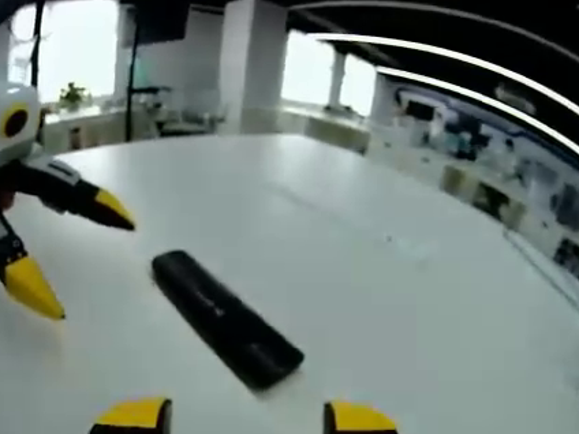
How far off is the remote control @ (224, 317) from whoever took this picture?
about 19 cm
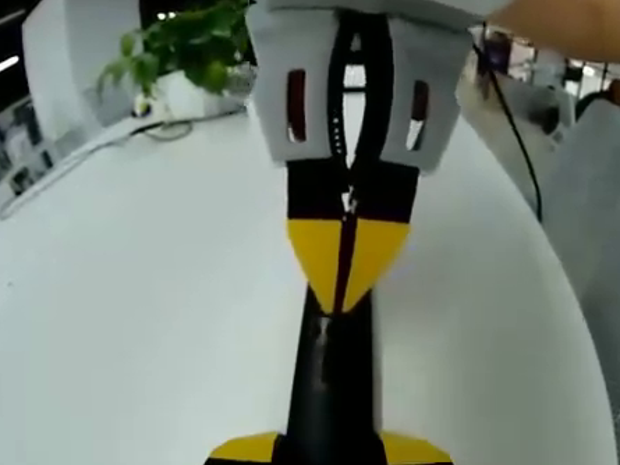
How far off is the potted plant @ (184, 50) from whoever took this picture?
about 45 cm
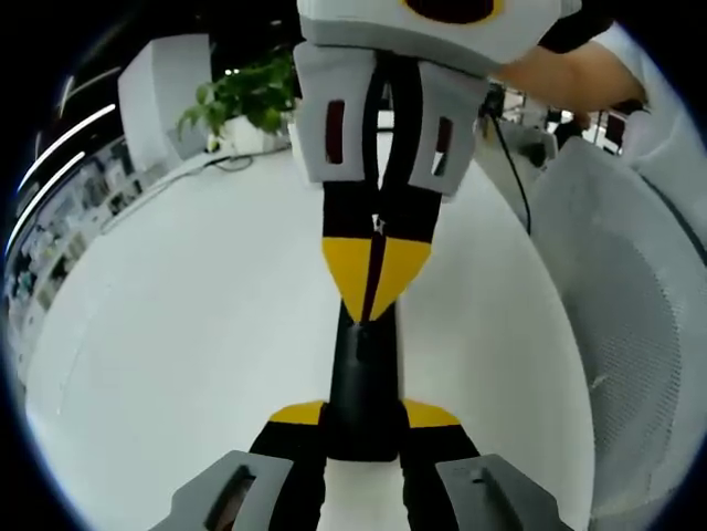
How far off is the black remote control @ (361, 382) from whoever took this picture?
about 12 cm
